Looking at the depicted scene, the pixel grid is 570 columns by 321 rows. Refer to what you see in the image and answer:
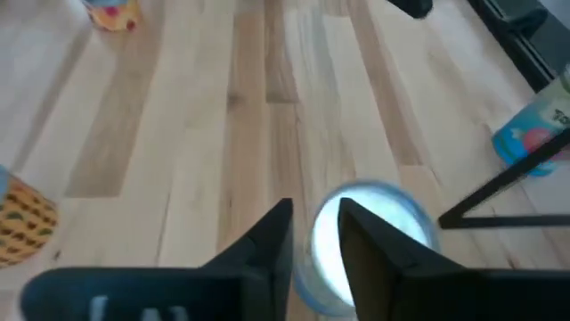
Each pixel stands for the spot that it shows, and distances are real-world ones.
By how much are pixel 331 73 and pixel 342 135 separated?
0.324ft

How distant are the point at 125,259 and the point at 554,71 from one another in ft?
1.79

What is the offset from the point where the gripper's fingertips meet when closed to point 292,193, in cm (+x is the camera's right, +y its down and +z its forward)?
(-0.6, 0.8, 15.6)

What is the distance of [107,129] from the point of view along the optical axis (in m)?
0.29

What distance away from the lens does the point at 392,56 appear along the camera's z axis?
0.39 m

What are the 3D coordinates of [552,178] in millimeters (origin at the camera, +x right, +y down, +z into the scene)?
(275, 16, 298)

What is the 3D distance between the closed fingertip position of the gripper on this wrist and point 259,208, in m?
0.15

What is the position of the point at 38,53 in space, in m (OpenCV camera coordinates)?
(-0.297, -0.131, 0.341)

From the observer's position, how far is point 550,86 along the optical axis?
0.26 m

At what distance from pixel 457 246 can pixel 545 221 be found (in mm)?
99

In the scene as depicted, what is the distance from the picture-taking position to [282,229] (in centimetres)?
7.6

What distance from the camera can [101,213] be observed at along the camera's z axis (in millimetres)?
241

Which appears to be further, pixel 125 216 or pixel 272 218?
pixel 125 216

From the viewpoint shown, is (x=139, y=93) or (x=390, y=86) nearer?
(x=139, y=93)

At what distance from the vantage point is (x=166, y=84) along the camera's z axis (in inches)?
12.97

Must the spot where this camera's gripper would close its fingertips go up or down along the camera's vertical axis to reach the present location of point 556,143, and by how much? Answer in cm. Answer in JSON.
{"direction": "up", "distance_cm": 3.0}

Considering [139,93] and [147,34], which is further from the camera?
[147,34]

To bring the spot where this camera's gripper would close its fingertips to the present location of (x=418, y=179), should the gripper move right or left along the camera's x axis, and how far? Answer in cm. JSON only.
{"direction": "right", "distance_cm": 11.8}

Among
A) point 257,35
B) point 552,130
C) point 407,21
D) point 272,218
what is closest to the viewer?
point 272,218

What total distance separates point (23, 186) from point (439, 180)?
350 mm

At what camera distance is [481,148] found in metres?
0.31

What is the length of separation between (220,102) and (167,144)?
7.4cm

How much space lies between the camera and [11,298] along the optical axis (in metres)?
0.20

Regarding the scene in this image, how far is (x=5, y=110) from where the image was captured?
11.46 inches

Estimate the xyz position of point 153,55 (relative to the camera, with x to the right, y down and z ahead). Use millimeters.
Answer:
(-166, -133, 355)

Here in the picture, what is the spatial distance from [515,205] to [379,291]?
28.7 cm

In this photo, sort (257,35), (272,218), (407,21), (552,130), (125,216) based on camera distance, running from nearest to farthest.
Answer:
1. (272,218)
2. (125,216)
3. (552,130)
4. (257,35)
5. (407,21)
